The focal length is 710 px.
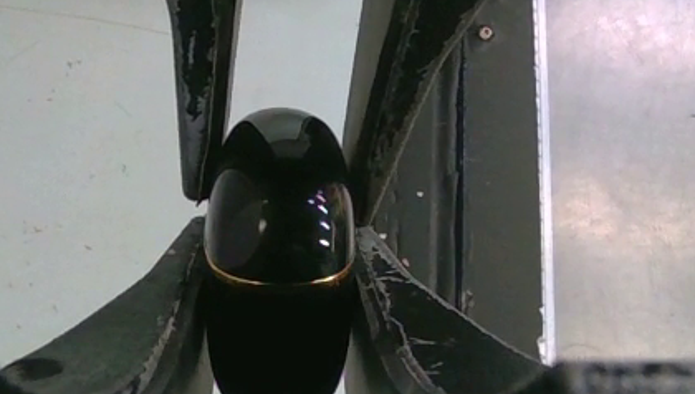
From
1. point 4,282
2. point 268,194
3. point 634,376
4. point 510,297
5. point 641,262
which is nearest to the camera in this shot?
point 634,376

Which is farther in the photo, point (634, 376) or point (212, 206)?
point (212, 206)

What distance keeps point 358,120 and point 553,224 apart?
15.64 inches

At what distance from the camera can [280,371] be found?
4.37 inches

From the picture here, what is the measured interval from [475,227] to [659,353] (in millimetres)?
154

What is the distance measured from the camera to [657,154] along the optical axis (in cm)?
53.5

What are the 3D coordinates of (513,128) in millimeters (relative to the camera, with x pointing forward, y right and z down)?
(492, 112, -47)

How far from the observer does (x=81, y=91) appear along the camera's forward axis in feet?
1.301

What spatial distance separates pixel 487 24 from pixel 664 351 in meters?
0.251

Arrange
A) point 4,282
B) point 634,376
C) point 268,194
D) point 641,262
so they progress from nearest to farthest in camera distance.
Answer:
point 634,376, point 268,194, point 4,282, point 641,262

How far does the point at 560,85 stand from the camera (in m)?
0.518

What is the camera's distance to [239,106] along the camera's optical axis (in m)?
0.429

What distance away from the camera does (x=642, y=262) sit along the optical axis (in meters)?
0.509

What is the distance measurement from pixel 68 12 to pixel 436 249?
26.5cm

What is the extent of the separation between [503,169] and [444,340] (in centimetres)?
40.8

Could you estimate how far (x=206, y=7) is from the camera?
9.7 cm

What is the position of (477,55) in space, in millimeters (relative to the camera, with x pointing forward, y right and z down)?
(495, 89, -98)

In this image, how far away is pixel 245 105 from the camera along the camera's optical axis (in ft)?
1.413

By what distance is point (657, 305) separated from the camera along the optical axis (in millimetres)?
505

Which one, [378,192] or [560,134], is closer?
[378,192]

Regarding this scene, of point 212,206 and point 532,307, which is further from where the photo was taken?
point 532,307

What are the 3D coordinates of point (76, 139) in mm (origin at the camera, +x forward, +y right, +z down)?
(391, -153, -32)

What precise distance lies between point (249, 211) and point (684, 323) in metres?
0.478
